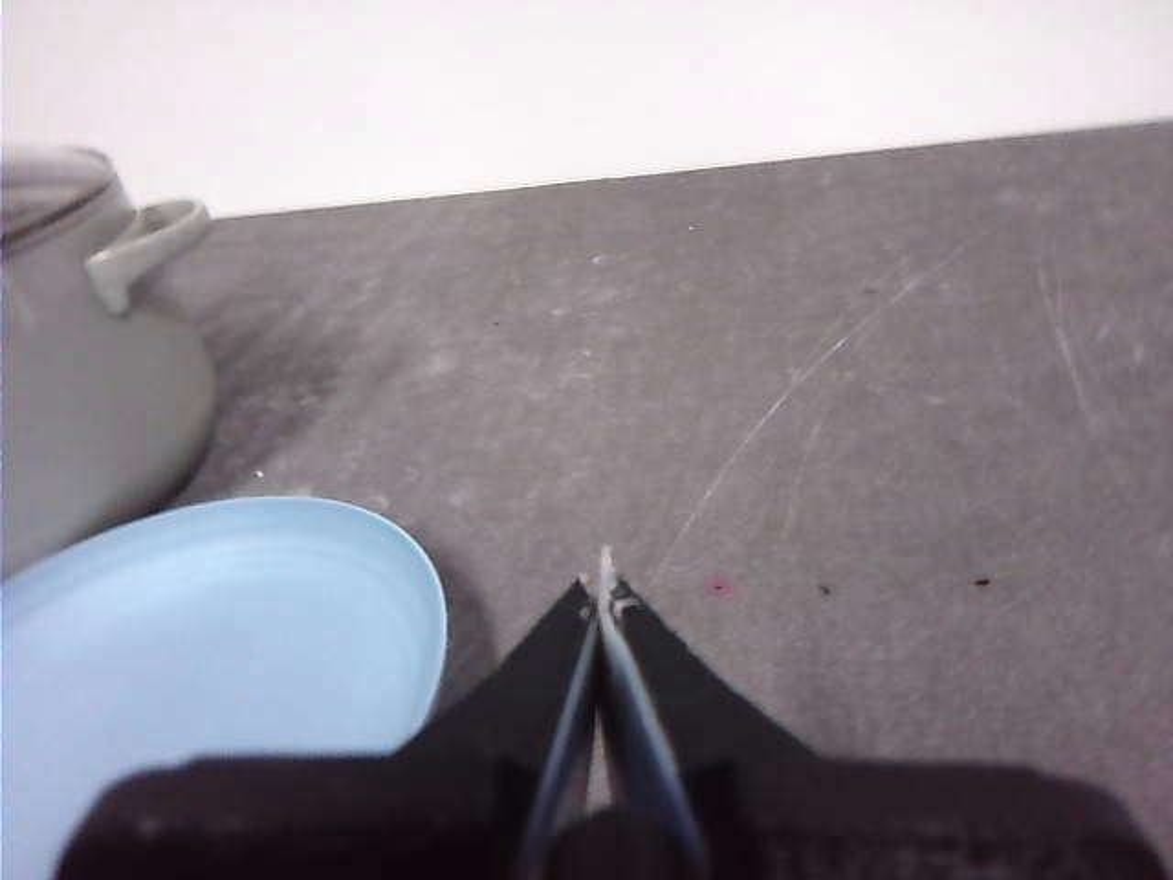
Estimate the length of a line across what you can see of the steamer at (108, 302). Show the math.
True size ≈ 16.5 cm
Opposite edges: (108, 160), (108, 527)
Apparent size = 527 - 160 = 367 px
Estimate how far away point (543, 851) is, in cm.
7.8
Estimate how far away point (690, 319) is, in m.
0.487
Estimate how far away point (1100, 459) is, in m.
0.331
